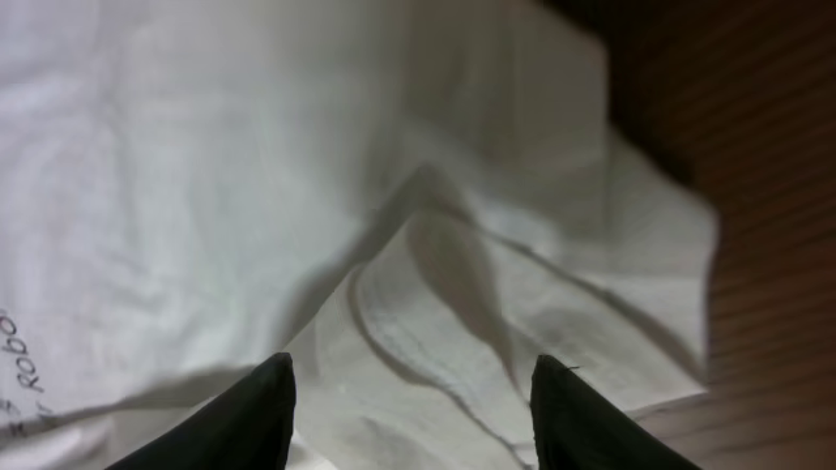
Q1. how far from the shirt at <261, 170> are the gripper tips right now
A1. 84 mm

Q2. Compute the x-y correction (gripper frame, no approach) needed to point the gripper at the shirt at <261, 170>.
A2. left by 49 mm, up by 33 mm

